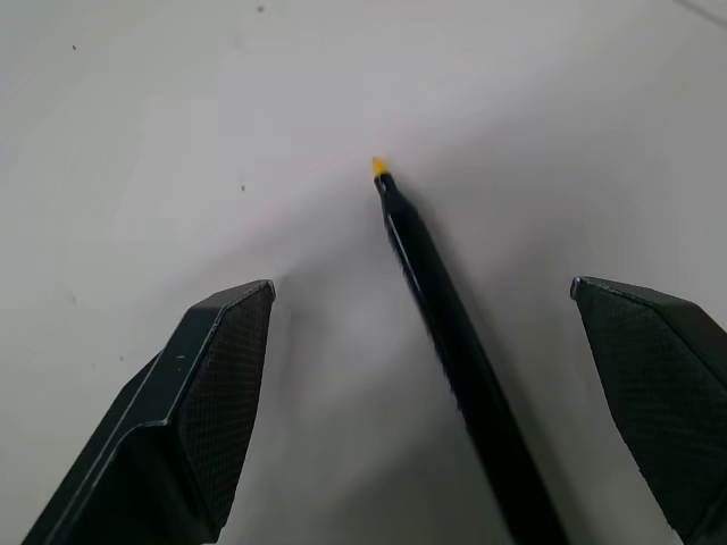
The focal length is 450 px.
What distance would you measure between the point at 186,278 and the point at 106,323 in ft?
0.076

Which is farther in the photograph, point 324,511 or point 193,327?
point 324,511

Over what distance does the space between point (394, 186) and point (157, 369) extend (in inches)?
3.08

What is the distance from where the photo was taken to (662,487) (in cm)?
7.1

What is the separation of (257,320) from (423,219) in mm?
58

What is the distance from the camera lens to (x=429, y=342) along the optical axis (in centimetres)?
11.0

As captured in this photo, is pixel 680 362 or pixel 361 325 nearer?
pixel 680 362

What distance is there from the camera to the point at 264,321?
0.307ft

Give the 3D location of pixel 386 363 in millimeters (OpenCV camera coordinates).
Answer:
(7, 22, 107)

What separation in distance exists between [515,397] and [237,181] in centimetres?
9.6

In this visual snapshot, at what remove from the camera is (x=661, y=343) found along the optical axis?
0.230 feet

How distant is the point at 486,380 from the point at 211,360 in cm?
6.2

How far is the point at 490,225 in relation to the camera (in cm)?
12.3

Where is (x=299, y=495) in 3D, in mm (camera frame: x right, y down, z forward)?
(-12, 48, 95)

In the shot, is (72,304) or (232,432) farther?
(72,304)

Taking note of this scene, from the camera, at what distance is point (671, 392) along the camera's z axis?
6.8cm

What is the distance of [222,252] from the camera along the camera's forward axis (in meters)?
0.122

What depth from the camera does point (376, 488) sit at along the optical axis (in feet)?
0.316

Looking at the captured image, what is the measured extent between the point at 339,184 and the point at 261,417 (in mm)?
68

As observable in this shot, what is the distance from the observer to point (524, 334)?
10.9cm

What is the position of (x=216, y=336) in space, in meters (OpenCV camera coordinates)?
(-0.022, 0.010, 0.070)
